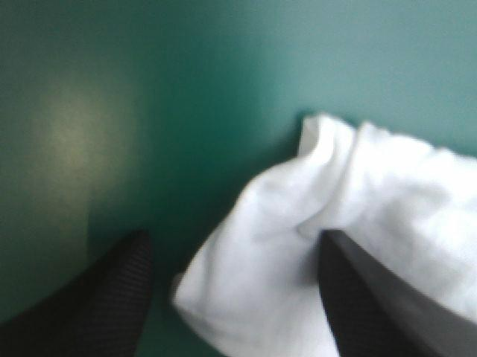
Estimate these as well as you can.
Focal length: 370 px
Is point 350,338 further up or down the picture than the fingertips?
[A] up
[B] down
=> B
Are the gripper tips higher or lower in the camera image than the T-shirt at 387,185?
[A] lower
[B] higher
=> A
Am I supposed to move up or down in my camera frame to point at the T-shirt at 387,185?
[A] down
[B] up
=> B
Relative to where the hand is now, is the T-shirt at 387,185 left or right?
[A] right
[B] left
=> A
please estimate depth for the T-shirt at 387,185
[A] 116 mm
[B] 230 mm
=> A
